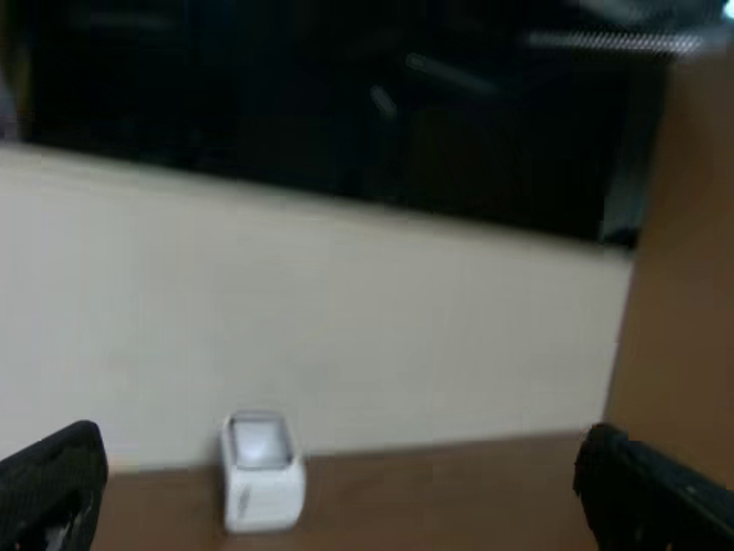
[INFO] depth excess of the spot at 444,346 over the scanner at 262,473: 29 cm
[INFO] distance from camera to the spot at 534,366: 96 cm
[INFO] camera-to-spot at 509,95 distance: 93 cm
